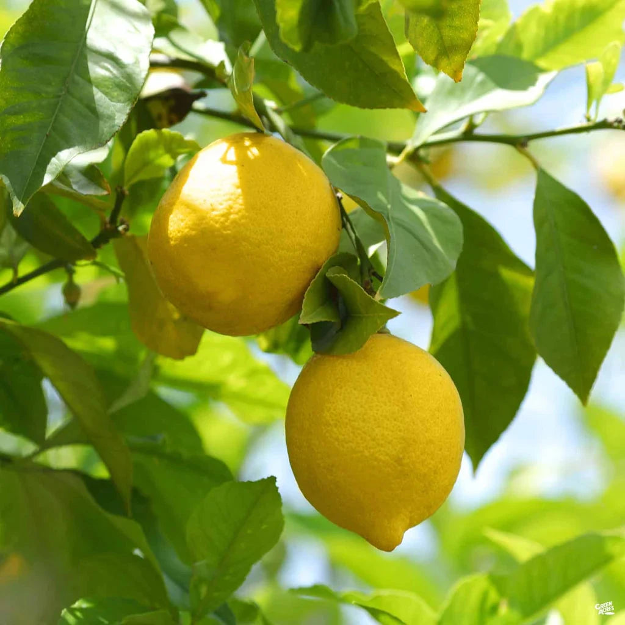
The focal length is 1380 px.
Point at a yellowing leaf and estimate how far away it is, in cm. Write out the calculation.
Position in the image: (154, 304)
Endpoints: (119, 239), (180, 358)
Span in the image = sqrt((180 - 119)^2 + (358 - 239)^2) = 134 px
True span ≈ 5.6 cm
Distance from the camera = focal length * true span / span in the image = 1380 * 5.6 / 134 = 57.7 cm
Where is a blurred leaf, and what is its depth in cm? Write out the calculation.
Position in the image: (484, 330)
Endpoints: (474, 212), (476, 465)
Span in the image = sqrt((476 - 474)^2 + (465 - 212)^2) = 253 px
True span ≈ 11.1 cm
Distance from the camera = focal length * true span / span in the image = 1380 * 11.1 / 253 = 60.5 cm
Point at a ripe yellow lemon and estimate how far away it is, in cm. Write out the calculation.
Position in the image: (376, 437)
Endpoints: (374, 334), (378, 548)
Span in the image = sqrt((378 - 374)^2 + (548 - 334)^2) = 214 px
True span ≈ 7.6 cm
Distance from the camera = focal length * true span / span in the image = 1380 * 7.6 / 214 = 49.0 cm
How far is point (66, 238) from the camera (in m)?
0.539
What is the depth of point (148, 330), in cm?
58.0
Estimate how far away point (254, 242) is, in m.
0.479
